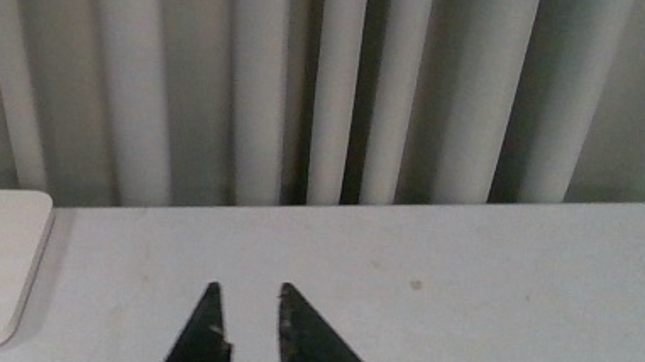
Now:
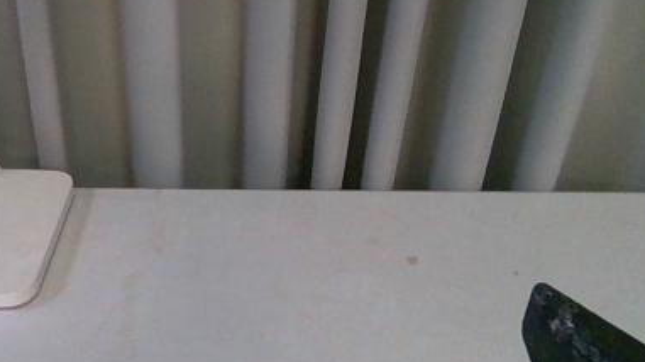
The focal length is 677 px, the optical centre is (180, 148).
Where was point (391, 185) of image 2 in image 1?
[392, 198]
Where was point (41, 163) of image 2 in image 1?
[20, 179]
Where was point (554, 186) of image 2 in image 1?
[564, 198]
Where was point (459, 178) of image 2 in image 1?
[464, 190]
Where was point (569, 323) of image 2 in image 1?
on the gripper
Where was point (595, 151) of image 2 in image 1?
[606, 159]
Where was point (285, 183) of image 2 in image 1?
[279, 197]
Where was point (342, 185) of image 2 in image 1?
[340, 199]
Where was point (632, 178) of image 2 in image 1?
[644, 186]
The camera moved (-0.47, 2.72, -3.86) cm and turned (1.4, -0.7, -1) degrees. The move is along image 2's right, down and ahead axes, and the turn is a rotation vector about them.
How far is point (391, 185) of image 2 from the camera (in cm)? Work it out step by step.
Match in image 1: (392, 198)
Lens distortion: small
Corrected for the turn = (392, 198) rotated by (-1.4, 0.7, 1) degrees = (401, 219)
Shift in y = 219 − 185 = 34 px
Pixels from centre = 219 − 148 = 71 px
Depth = (focal length × move down − pixels from centre × move ahead) ÷ shift = (677 × 2.72 − 71 × (-3.86)) ÷ 34 = (1841.44 − (-274.06)) ÷ 34 = 2115.5 ÷ 34 = 62.2 cm
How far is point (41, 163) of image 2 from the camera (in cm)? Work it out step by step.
Match in image 1: (20, 179)
Lens distortion: small
Corrected for the turn = (20, 179) rotated by (-1.4, 0.7, 1) degrees = (28, 193)
Shift in y = 193 − 163 = 30 px
Pixels from centre = 193 − 148 = 45 px
Depth = (focal length × move down − pixels from centre × move ahead) ÷ shift = (677 × 2.72 − 45 × (-3.86)) ÷ 30 = (1841.44 − (-173.7)) ÷ 30 = 2015.14 ÷ 30 = 67.2 cm
